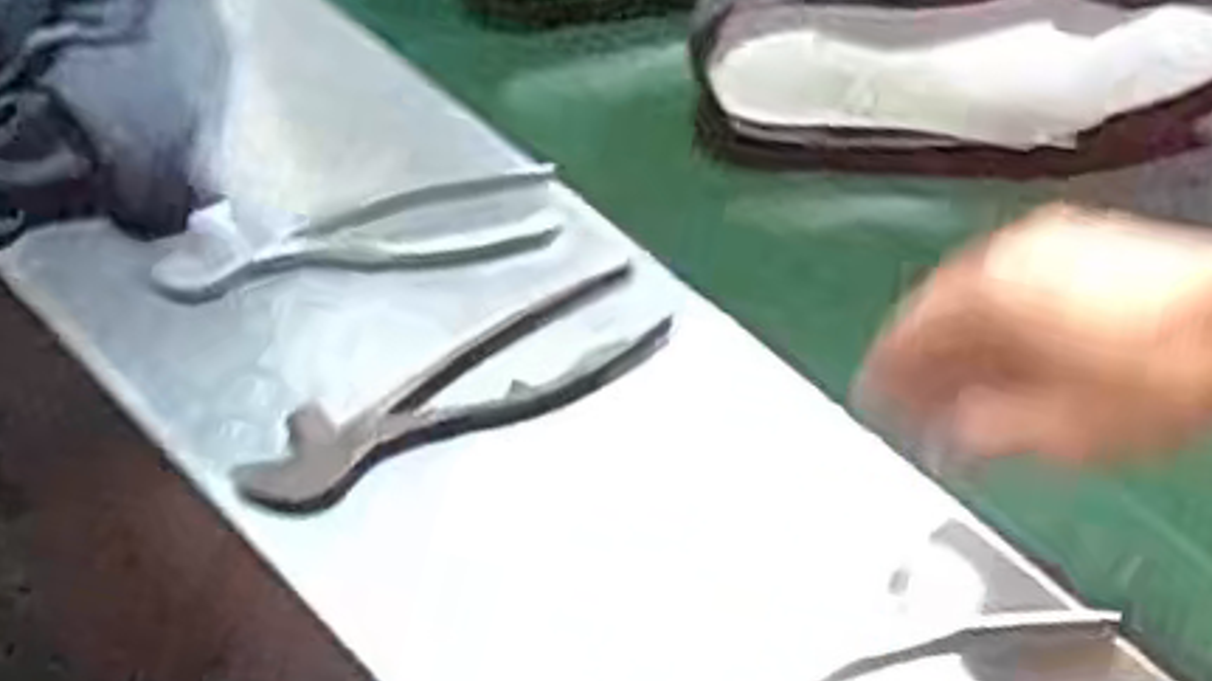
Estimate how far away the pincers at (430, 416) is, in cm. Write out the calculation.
Edge pixels: (258, 511), (669, 317)
Actual size ≈ 19.9 cm
Size in the image = √((669 - 258)² + (511 - 317)²) = 454 px
Focal length ≈ 1690 px
Distance from the camera = focal length × actual size / size in the image = 1690 × 19.9 / 454 = 74.1 cm
